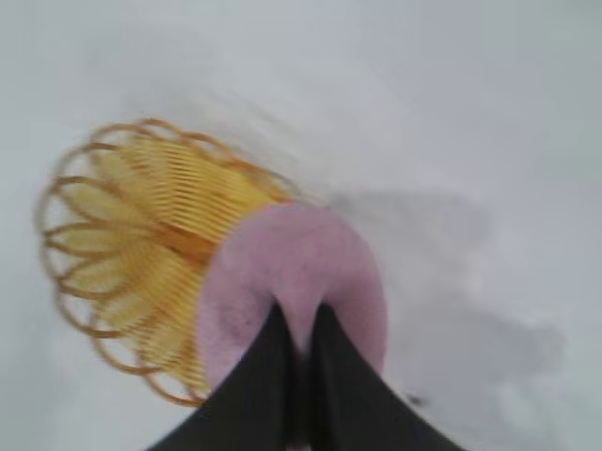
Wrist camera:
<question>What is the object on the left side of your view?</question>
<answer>It is a woven basket with a looped rim.</answer>
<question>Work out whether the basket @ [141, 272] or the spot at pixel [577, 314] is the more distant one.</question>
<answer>The basket @ [141, 272].</answer>
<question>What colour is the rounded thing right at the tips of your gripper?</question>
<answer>Dusty pink</answer>
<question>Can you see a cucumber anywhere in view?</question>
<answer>No, there isn't one.</answer>
